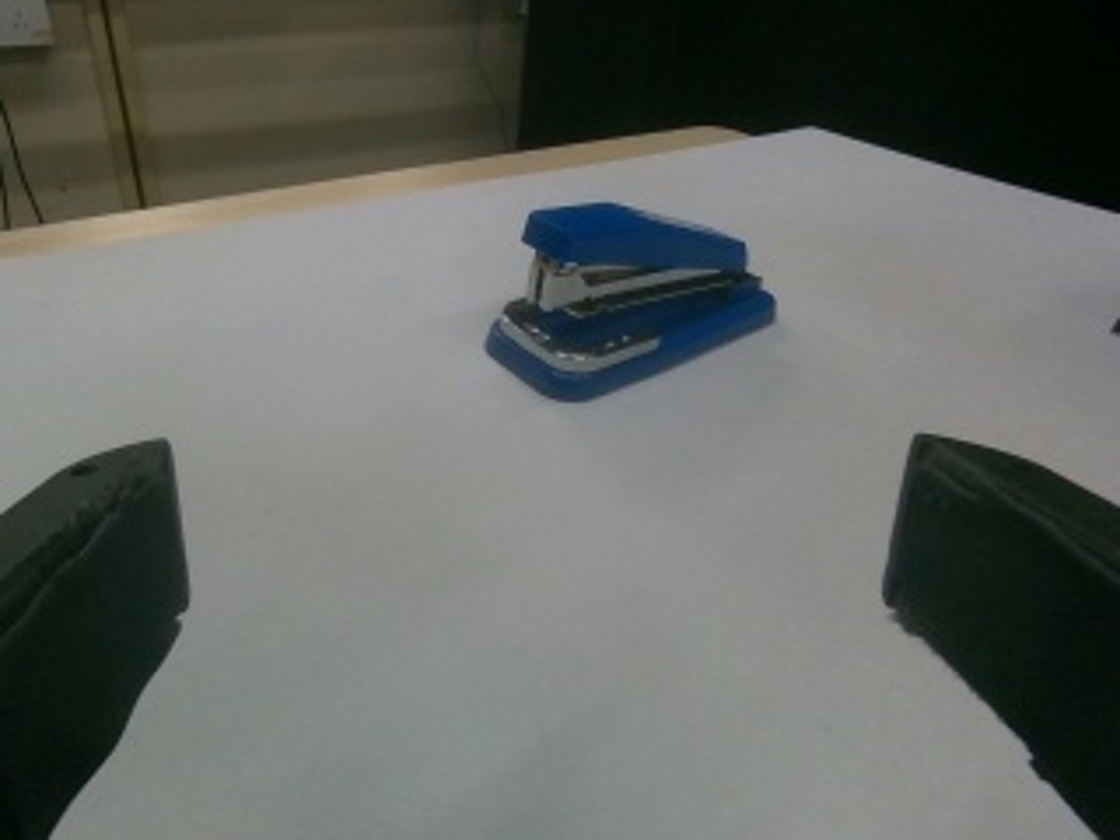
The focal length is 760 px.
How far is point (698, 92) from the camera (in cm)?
114.4
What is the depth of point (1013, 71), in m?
0.788
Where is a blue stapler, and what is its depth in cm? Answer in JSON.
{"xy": [645, 292], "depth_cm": 30.7}
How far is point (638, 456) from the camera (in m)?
0.261
